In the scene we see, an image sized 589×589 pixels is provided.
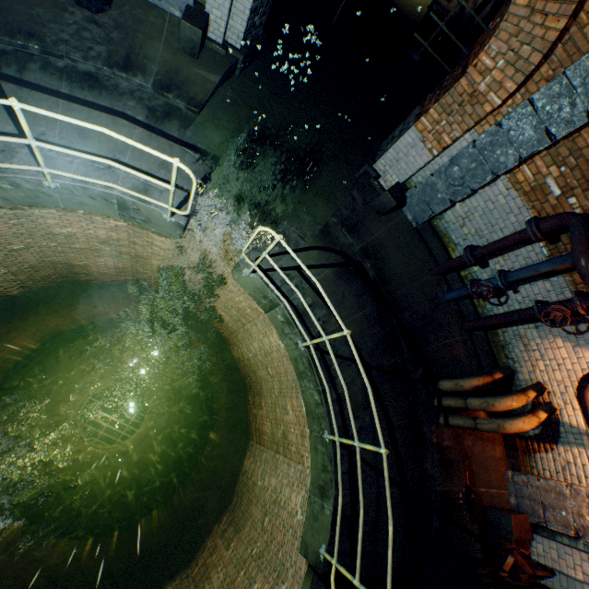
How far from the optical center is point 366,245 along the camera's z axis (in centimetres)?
574

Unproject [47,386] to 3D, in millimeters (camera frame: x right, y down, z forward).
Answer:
(-9730, 3636, 11605)

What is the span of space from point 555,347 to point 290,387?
4.71m

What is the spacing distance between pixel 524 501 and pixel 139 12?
1004 centimetres

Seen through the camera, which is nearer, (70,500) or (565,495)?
(565,495)

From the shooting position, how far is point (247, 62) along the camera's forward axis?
5.66 meters

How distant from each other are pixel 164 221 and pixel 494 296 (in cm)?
586

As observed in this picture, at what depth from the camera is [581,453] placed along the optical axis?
4.49 metres

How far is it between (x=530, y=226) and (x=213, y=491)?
10.8m

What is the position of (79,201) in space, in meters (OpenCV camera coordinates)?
(-3.09, -1.34, 4.24)

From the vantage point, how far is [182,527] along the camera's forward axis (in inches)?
361

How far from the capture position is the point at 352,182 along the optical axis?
627cm

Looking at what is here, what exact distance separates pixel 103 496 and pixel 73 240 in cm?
1094

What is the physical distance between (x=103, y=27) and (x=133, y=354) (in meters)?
11.8

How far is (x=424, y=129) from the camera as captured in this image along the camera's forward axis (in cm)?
509

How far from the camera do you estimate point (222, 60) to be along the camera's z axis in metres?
5.21

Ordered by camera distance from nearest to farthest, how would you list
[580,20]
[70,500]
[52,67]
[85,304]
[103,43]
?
[580,20], [52,67], [103,43], [85,304], [70,500]

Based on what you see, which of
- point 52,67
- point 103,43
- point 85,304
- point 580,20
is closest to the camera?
point 580,20

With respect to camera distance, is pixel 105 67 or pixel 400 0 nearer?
pixel 105 67

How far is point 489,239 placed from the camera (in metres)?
5.20

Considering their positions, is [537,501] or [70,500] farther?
[70,500]

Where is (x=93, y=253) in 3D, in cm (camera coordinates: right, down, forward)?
(-439, -90, 643)

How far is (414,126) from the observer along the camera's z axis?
16.9ft
